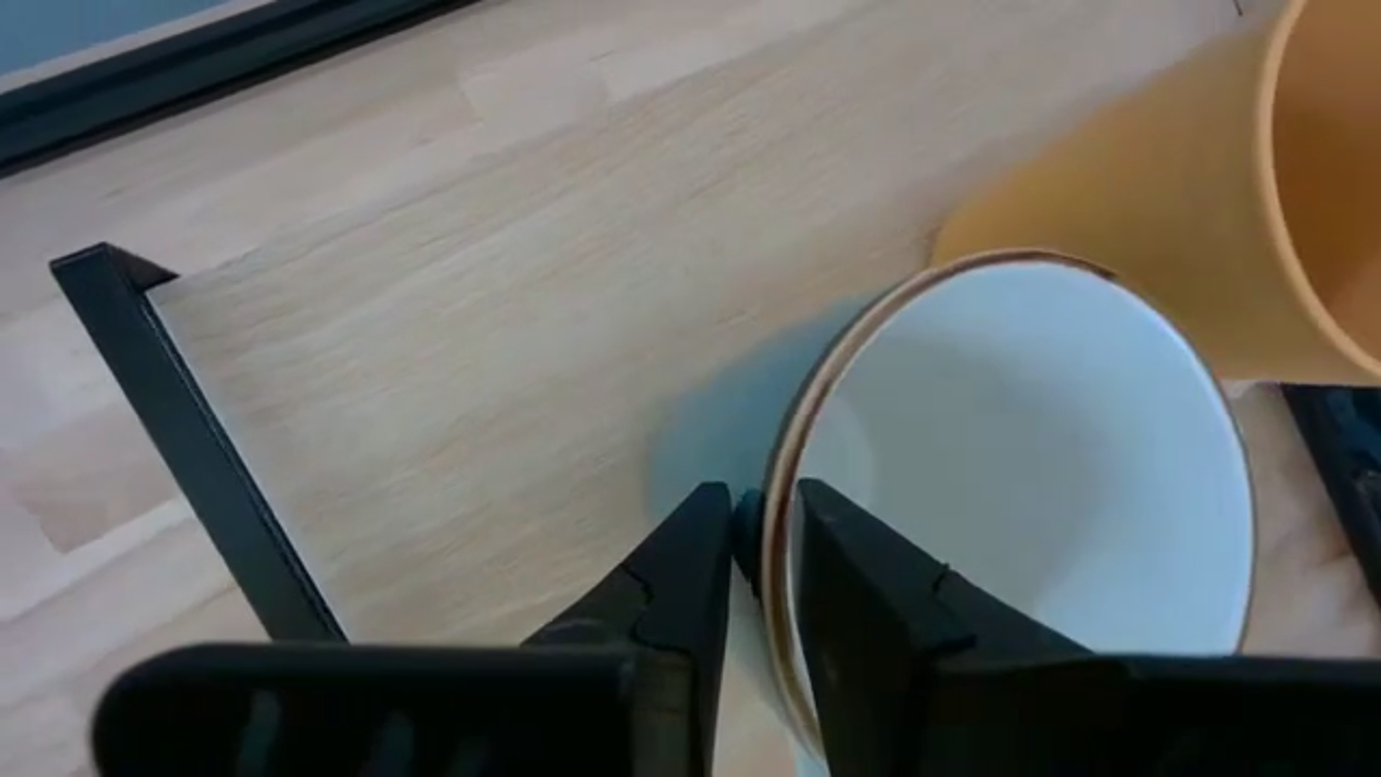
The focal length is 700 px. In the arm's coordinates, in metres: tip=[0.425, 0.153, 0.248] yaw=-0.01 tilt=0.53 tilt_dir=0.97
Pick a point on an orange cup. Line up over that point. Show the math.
Orange cup: at (1205, 191)
Going straight down, the gripper lands at: (626, 489)
Offset right in the image: about 0.084 m
Offset up in the image: about 0.058 m
Image right, in the arm's axes = (cos(yaw), sin(yaw)) = (cos(-0.01), sin(-0.01)) = (1.000, -0.010)
Image up, in the arm's axes = (-sin(yaw), cos(yaw)) = (0.010, 1.000)
Move = offset right * image right + offset up * image up = 0.084 * (1.000, -0.010) + 0.058 * (0.010, 1.000) = (0.085, 0.057) m
Target = tip + move = (0.425, 0.153) + (0.085, 0.057) = (0.510, 0.210) m
Length of the move = sqrt(0.085^2 + 0.057^2) = 0.102 m
Lined up before the move (within 0.02 m)? 0.102 >= 0.02, so no
